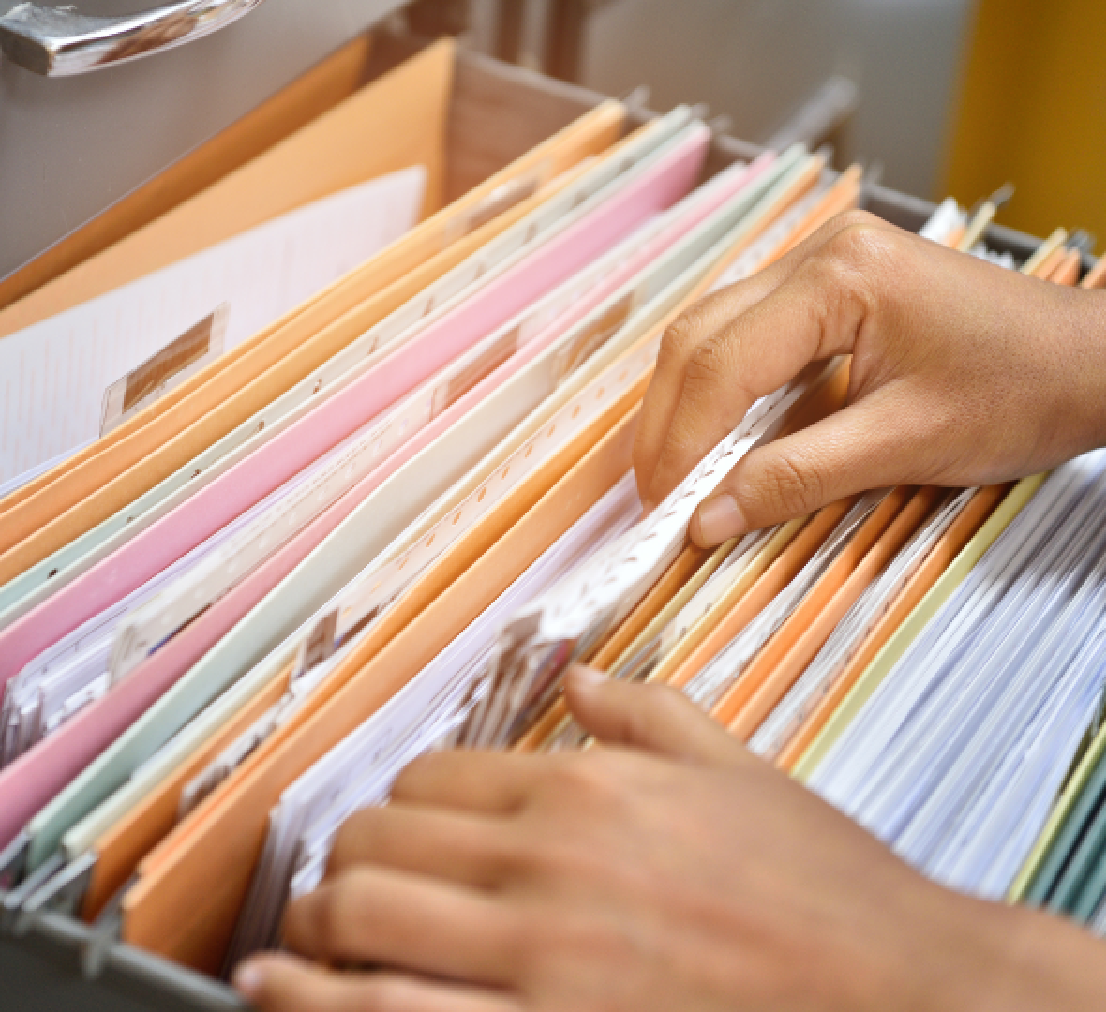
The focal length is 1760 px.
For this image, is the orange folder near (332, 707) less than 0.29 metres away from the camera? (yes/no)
no
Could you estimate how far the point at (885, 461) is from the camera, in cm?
Looks like 55.6 centimetres.
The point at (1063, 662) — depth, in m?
It's 0.528 metres away.
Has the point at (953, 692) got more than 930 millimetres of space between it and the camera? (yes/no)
no
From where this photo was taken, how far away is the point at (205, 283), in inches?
25.9 inches from the camera.
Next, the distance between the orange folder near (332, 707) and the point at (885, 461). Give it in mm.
approx 194 millimetres
